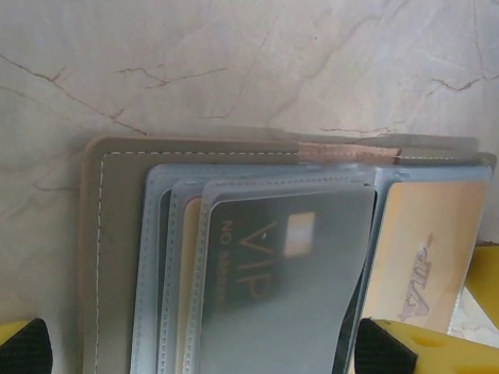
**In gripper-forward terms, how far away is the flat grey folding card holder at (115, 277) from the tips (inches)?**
0.4 inches.

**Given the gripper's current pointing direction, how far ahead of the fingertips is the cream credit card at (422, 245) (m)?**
0.051 meters.

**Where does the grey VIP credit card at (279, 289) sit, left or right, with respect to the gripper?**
Right.

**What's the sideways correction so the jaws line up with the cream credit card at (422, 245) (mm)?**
Right 77 millimeters.

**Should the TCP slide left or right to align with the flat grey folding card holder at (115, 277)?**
Left.

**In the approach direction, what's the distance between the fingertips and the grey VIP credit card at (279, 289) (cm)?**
2.1 centimeters.

